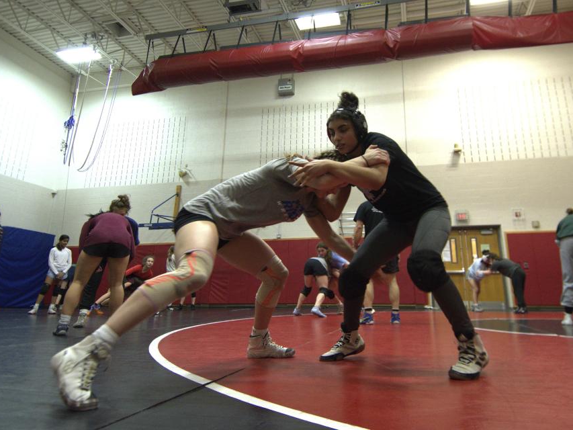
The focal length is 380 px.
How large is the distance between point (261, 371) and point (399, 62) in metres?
11.5

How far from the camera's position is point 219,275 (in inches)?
423

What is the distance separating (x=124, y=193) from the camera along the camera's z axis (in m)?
12.4

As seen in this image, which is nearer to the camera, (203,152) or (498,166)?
(498,166)

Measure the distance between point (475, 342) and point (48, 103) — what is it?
49.0 feet

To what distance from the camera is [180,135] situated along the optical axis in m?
12.6

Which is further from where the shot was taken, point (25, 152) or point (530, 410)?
point (25, 152)

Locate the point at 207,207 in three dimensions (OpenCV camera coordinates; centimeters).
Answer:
(-41, -4, 195)

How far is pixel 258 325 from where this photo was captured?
2.43m

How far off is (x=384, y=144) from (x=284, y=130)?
9859 mm

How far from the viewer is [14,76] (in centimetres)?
1163

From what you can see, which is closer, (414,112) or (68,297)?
(68,297)

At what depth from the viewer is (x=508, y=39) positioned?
296 inches

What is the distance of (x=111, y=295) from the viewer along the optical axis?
3.67 m

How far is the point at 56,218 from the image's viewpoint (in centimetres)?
1274

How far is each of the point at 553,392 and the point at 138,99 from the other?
46.6 ft

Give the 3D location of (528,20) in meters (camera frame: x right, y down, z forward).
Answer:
(4.79, -3.85, 7.49)

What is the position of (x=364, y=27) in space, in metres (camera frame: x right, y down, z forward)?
(2.36, -5.69, 11.41)

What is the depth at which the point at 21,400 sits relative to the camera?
53.9 inches

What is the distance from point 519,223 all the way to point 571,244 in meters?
5.45

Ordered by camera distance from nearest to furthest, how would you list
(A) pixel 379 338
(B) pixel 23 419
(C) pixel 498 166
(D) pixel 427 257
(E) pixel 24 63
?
(B) pixel 23 419 < (D) pixel 427 257 < (A) pixel 379 338 < (C) pixel 498 166 < (E) pixel 24 63

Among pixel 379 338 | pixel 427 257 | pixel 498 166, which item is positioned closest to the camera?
pixel 427 257

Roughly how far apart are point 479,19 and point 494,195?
14.5 ft
